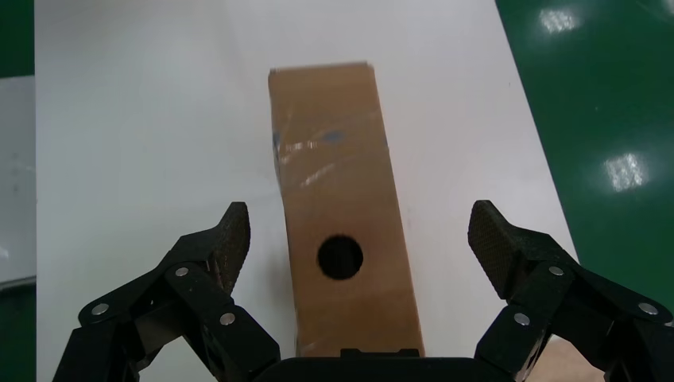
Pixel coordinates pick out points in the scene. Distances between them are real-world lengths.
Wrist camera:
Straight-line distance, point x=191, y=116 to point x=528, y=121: 40 centimeters.
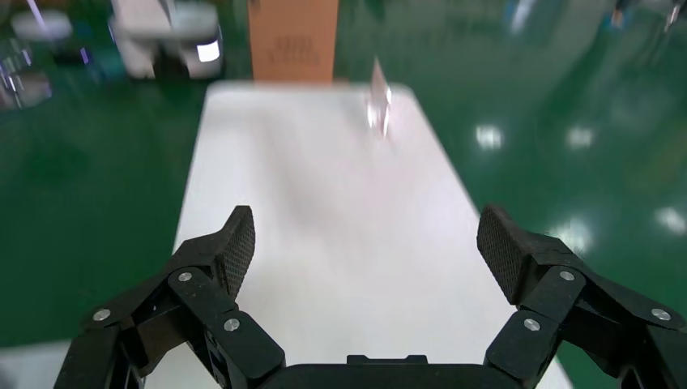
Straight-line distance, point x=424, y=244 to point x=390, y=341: 18 centimeters.
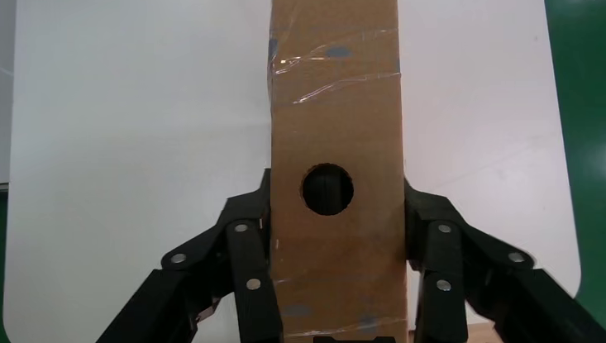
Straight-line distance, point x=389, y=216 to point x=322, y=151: 4 centimeters.
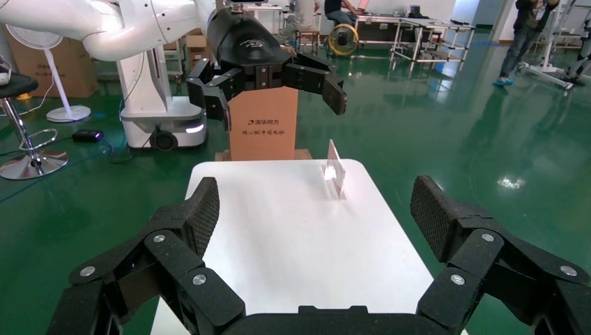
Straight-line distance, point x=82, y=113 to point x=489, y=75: 456 centimeters.
